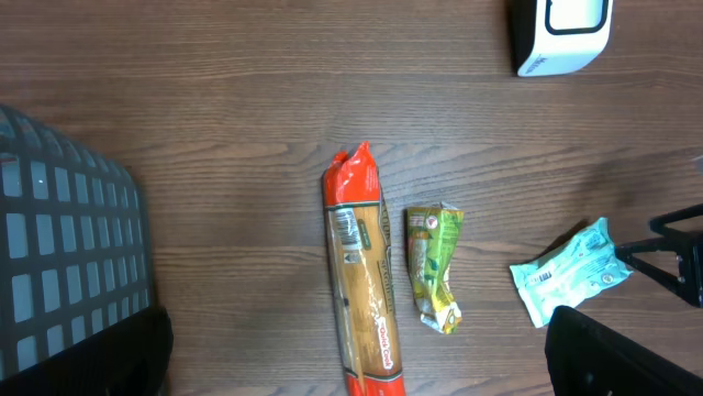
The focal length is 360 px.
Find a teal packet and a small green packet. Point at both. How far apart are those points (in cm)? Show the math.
Teal packet: at (579, 270), depth ≈ 41.5 cm
Small green packet: at (435, 221), depth ≈ 37.8 cm
Offset in the image plane ≈ 18.8 cm
Depth offset = 41.5 − 37.8 = 3.7 cm
Straight-line distance = √(offset in the image plane² + depth offset²) = √(18.8² + 3.7²) = 19.2 cm
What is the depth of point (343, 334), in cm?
39.8
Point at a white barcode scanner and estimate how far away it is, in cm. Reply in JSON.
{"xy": [560, 26], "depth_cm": 39.5}
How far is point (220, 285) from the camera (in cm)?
41.4
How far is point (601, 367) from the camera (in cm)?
7.1
